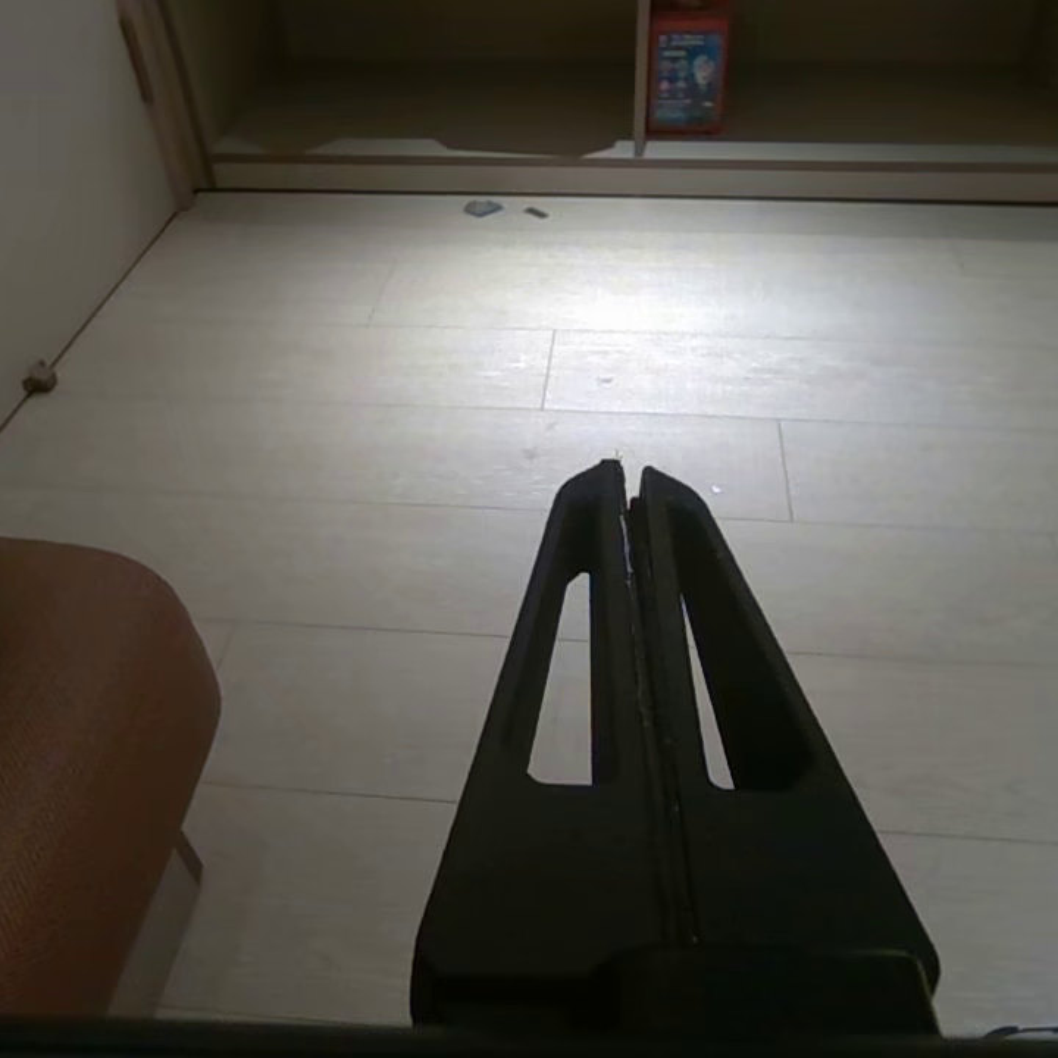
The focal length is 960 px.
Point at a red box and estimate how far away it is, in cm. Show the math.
Location: (688, 56)
Edges: (650, 64), (725, 69)
Size in the image = √((725 - 650)² + (69 - 64)²) = 75 px
Actual size ≈ 13.0 cm
Depth = focal length · actual size / size in the image = 960 · 13.0 / 75 = 166.4 cm
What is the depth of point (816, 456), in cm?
119.8
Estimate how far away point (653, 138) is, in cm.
172.4
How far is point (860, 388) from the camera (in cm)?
129.6
